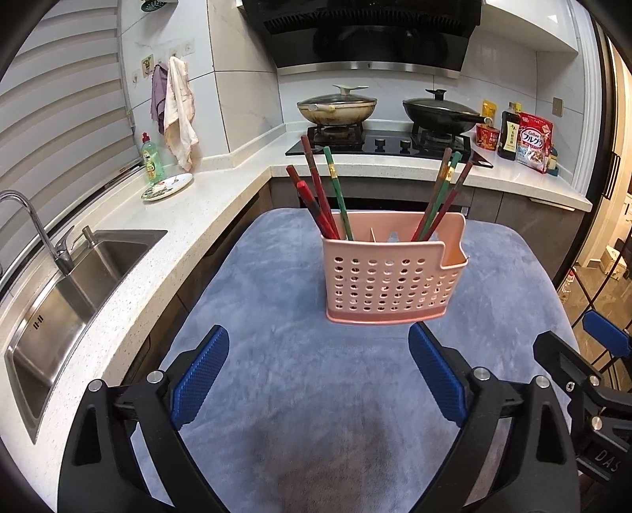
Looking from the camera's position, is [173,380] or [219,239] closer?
[173,380]

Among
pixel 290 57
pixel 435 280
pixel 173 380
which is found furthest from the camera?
pixel 290 57

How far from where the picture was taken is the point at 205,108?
25.10 inches

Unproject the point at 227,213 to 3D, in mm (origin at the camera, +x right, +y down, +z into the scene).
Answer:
(-209, -100, 537)

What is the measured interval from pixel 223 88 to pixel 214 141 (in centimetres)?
19.0

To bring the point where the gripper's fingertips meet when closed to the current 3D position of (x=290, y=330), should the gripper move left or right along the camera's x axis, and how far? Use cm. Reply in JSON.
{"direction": "left", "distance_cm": 3.8}

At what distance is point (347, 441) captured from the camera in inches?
8.31

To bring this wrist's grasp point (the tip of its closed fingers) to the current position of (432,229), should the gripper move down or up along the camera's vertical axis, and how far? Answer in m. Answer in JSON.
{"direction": "up", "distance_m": 0.067}

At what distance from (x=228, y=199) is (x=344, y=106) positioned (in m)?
0.529

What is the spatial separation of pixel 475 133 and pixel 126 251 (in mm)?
1536

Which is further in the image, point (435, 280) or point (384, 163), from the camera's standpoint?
point (384, 163)

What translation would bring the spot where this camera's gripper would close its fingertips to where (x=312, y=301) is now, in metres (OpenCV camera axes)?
(-0.007, 0.036, 0.244)

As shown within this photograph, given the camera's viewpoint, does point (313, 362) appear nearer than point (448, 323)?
Yes

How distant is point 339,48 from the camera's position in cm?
78.1

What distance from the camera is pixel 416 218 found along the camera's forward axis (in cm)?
28.8

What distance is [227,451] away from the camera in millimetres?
200

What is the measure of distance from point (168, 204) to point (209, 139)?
0.278m

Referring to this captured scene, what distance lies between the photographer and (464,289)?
0.361 metres

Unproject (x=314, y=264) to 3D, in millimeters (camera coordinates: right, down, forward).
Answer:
(-5, 14, 442)

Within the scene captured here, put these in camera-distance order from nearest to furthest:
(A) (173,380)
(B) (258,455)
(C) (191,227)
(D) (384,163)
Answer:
1. (A) (173,380)
2. (B) (258,455)
3. (C) (191,227)
4. (D) (384,163)

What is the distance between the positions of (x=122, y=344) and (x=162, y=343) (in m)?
0.095

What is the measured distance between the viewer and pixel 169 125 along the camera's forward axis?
0.616 meters

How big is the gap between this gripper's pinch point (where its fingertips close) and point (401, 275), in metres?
0.172

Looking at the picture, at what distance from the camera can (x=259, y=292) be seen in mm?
395

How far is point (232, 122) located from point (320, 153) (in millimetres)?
333

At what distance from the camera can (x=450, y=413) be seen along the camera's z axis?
0.207 ft

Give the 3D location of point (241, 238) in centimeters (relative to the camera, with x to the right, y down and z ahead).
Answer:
(-16.9, -4.0, 52.9)
